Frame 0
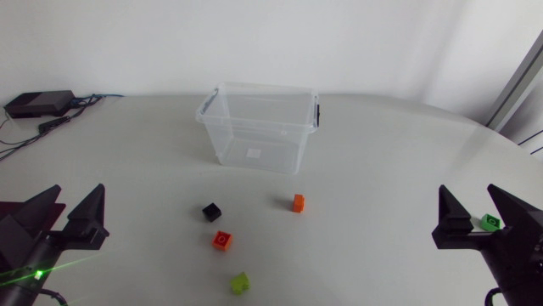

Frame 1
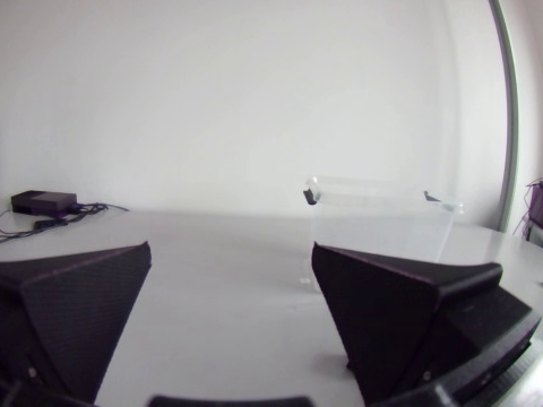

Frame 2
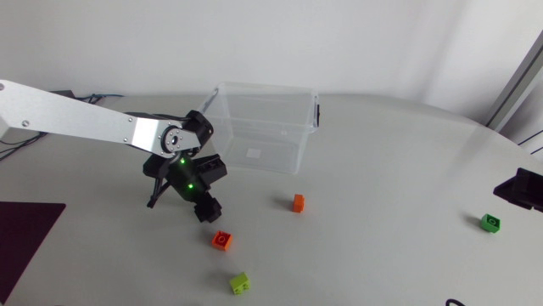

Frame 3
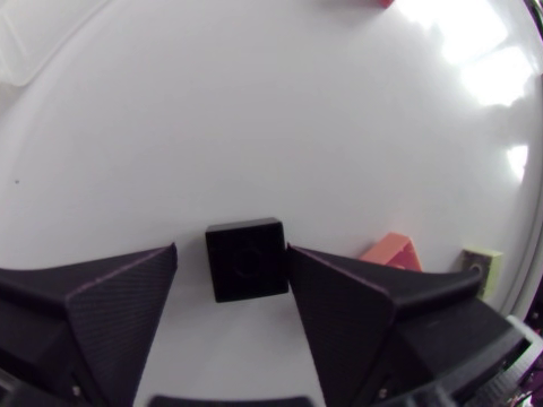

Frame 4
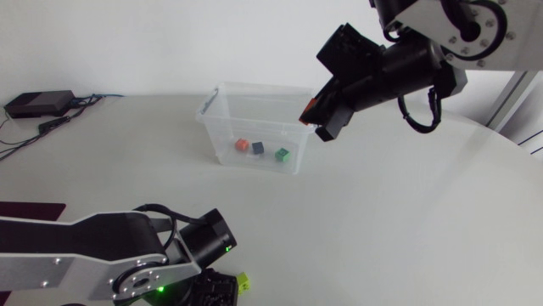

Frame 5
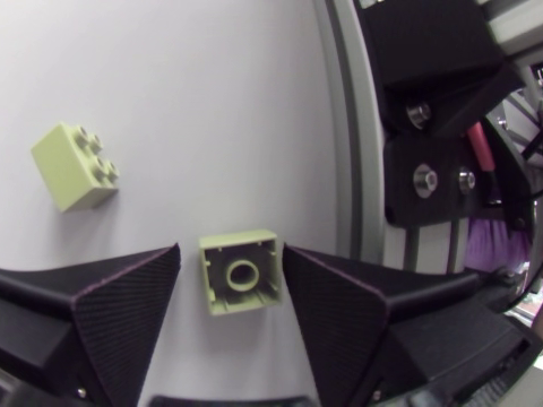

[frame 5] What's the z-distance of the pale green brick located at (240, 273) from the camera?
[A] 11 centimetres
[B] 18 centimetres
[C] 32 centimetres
[A] 11 centimetres
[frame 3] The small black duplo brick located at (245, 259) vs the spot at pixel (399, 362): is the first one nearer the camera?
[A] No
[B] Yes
[A] No
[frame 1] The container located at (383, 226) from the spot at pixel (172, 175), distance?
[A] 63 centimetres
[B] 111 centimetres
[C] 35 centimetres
[A] 63 centimetres
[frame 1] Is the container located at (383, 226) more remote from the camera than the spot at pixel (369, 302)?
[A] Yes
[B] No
[A] Yes
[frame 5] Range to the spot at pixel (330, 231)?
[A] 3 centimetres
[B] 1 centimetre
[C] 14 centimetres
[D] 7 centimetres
[C] 14 centimetres
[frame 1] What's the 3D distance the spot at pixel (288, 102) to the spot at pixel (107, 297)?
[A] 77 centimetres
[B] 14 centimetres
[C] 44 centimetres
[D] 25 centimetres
[A] 77 centimetres
